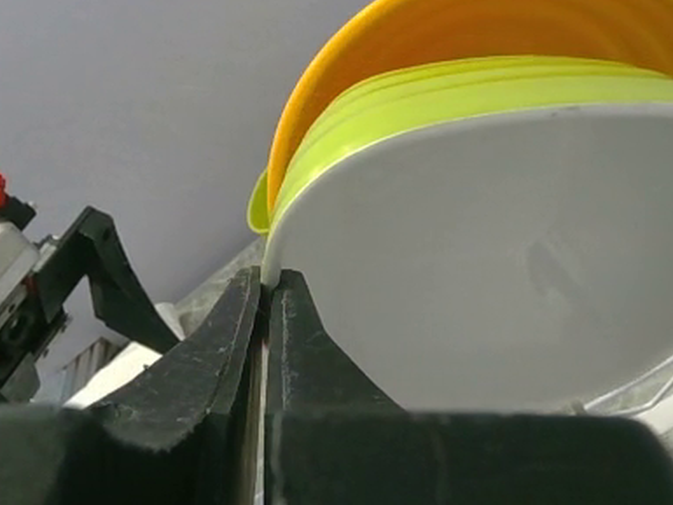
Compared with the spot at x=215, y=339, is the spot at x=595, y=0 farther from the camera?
yes
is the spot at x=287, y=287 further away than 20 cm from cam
no
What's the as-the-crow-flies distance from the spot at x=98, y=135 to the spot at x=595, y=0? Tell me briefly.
~66.3 cm
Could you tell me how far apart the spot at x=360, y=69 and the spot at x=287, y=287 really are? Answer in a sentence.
I get 6.7 cm.
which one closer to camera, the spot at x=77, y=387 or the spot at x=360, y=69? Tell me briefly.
Closer: the spot at x=360, y=69
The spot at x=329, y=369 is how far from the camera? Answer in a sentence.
Its depth is about 9.0 cm.
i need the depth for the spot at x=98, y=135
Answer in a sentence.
The depth is 73.6 cm.
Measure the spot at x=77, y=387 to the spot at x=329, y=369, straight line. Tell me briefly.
Estimated: 86.7 cm.
